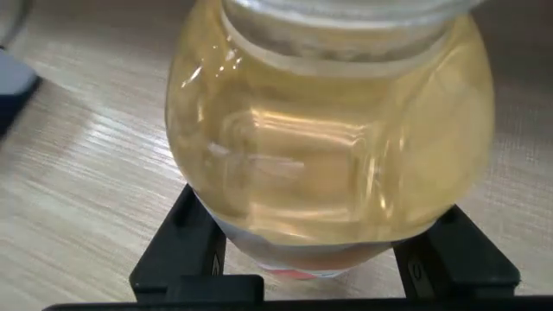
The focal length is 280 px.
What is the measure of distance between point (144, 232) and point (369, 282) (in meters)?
0.159

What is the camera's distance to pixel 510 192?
19.2cm

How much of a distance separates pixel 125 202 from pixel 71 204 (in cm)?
4.5

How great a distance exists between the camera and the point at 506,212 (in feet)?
0.614

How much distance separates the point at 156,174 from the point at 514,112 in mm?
282

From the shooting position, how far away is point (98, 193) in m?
0.222

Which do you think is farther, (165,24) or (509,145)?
(165,24)

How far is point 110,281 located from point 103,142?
0.113 meters

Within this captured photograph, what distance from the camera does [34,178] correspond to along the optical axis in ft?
0.762

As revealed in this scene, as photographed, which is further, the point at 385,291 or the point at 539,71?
the point at 539,71

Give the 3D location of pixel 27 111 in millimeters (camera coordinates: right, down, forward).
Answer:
(-234, -40, 262)

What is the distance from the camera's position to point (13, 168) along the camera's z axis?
0.783 feet

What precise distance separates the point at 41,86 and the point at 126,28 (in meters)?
0.101

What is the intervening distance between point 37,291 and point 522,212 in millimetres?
336

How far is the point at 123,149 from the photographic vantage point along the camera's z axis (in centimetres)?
23.6

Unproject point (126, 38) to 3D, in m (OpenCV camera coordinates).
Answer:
(-0.157, -0.121, 0.293)

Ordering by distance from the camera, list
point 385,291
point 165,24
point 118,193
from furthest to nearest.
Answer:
point 165,24
point 118,193
point 385,291

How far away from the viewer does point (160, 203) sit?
0.700 ft

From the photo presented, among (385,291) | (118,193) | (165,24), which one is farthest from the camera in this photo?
(165,24)

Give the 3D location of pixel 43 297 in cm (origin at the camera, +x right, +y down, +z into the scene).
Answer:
(-16.2, 10.0, 19.5)

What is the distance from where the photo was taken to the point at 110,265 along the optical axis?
19.9 centimetres

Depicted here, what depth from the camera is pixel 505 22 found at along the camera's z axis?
0.253 m
